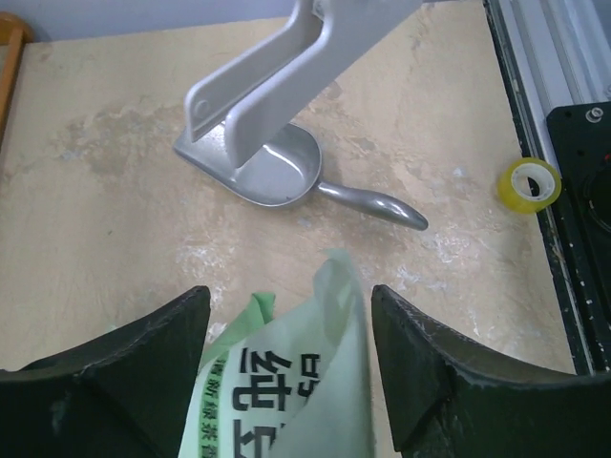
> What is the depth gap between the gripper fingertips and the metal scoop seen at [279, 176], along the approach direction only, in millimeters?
About 193 mm.
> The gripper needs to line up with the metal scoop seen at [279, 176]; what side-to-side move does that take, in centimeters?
2.0 cm to the left.
